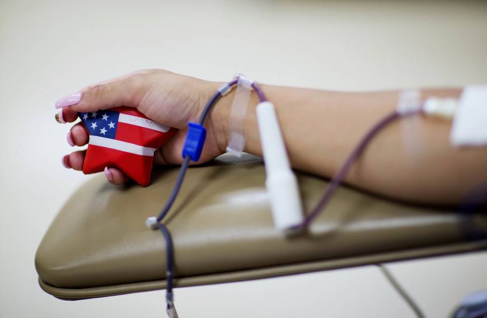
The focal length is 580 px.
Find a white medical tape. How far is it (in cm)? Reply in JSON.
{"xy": [239, 116], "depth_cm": 41.9}
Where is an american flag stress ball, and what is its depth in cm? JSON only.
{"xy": [123, 141], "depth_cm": 43.1}
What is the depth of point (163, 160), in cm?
46.5
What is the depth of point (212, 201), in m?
0.381
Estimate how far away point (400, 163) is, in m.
0.343
